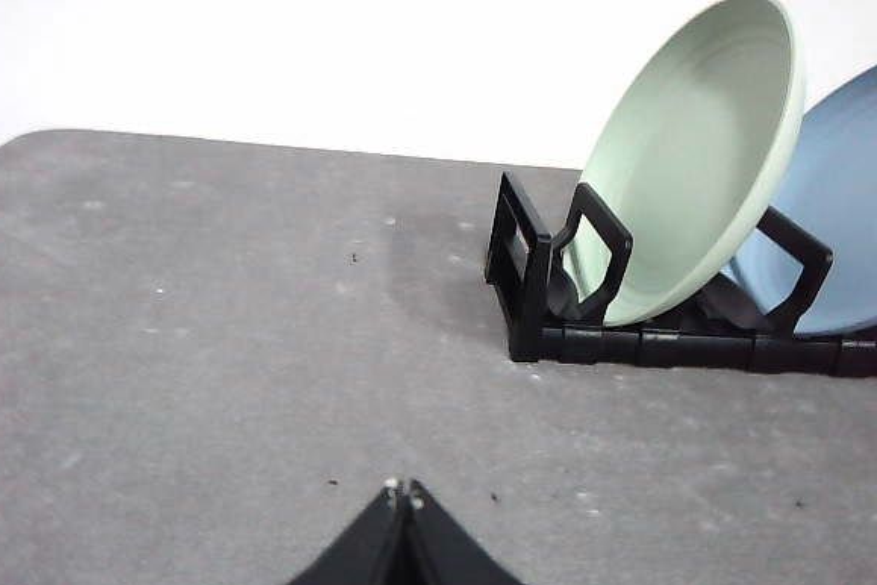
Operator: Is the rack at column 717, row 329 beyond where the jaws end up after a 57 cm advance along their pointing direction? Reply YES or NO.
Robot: NO
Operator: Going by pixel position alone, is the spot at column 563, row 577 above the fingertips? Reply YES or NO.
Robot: NO
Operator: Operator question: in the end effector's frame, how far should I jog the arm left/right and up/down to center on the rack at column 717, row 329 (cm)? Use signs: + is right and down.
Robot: 19.7, 6.0
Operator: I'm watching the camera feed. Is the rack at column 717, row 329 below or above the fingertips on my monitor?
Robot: above
